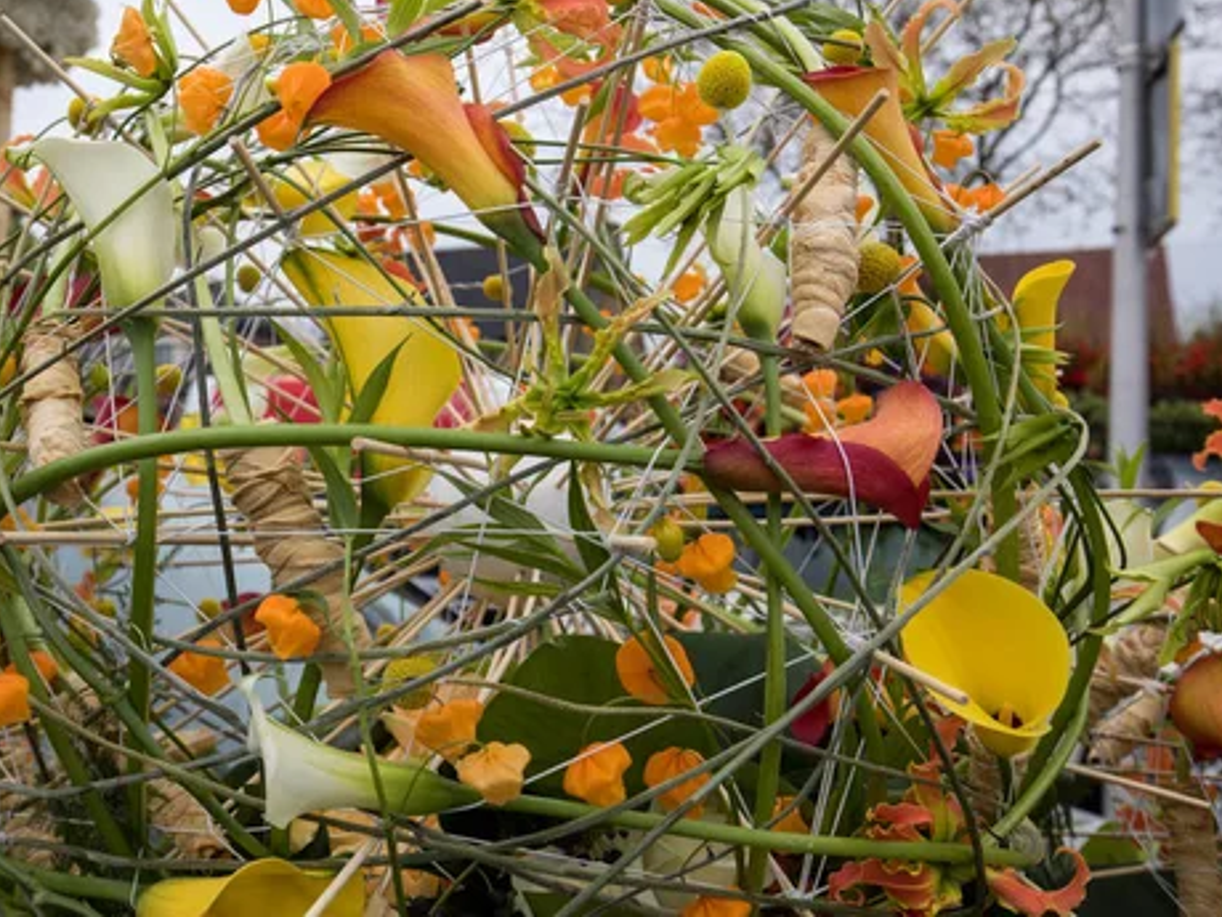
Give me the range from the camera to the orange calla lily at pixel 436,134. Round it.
0.74 metres
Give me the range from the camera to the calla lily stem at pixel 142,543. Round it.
0.71 metres
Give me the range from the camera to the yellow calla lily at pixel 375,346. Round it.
0.78 metres
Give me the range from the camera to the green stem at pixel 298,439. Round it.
0.66 metres
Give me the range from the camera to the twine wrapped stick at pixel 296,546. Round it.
0.74 metres
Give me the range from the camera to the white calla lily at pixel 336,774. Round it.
0.69 metres
